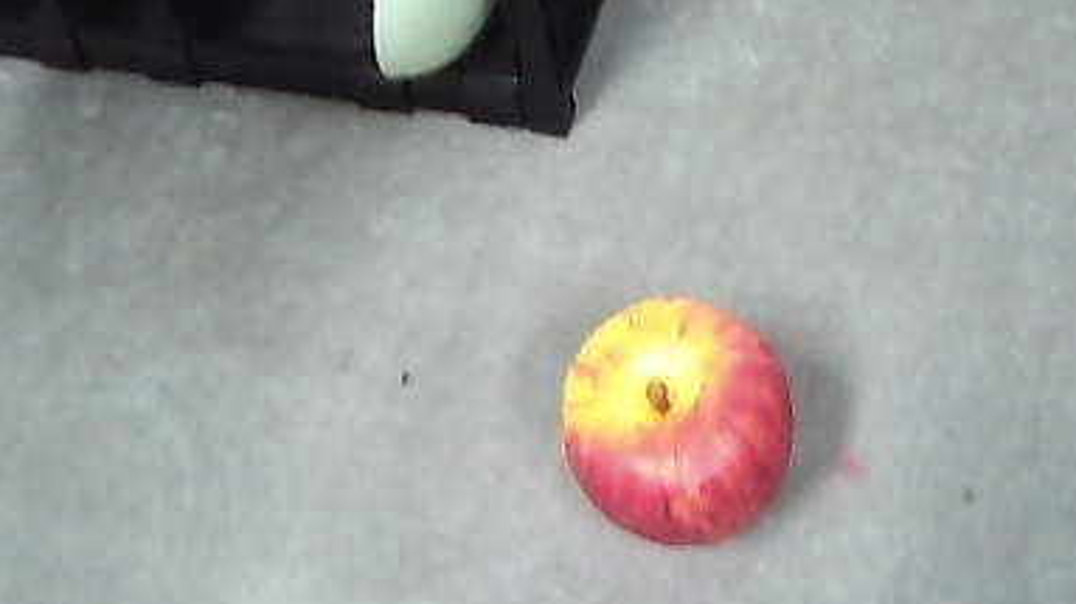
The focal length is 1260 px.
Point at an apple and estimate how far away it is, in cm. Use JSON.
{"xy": [678, 408], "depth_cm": 36.7}
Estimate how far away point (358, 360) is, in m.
0.466
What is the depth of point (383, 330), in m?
0.470
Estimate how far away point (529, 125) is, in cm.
49.7
